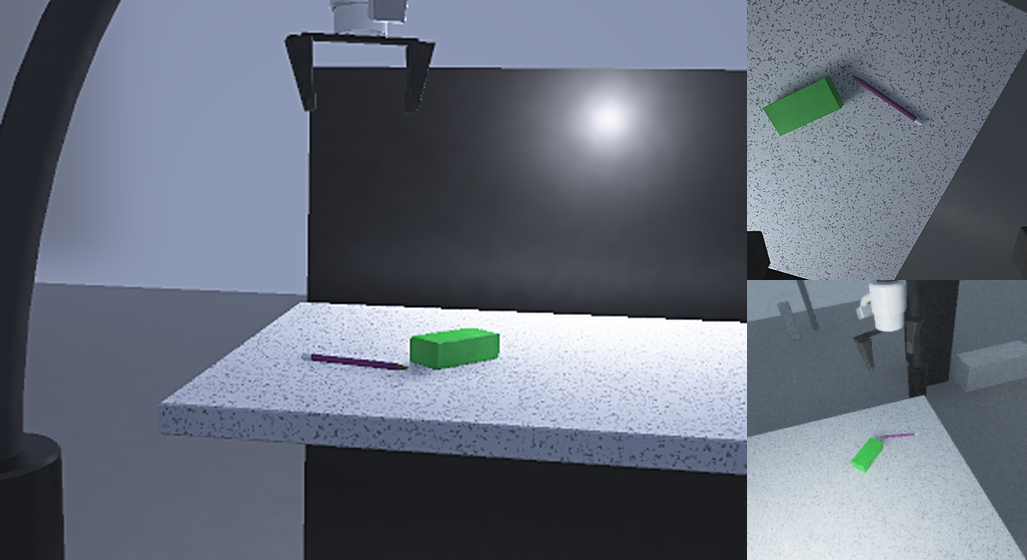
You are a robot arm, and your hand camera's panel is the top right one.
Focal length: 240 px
> Compute the norm of the vector from the pen at pixel x=888, y=100 to the block at pixel x=804, y=106.
A: 17.4 cm
B: 11.9 cm
B
> Tell me the distance between the point at x=785, y=218 and the point at x=772, y=28.
A: 58.8 cm
B: 108.6 cm
C: 17.2 cm
D: 31.8 cm
D
> I'd like the distance from the camera to the point at x=959, y=81.
A: 68.1 cm
B: 35.1 cm
B
> How far does the camera sit from the block at pixel x=804, y=106?
A: 48.1 cm
B: 33.0 cm
C: 22.6 cm
D: 15.5 cm
B
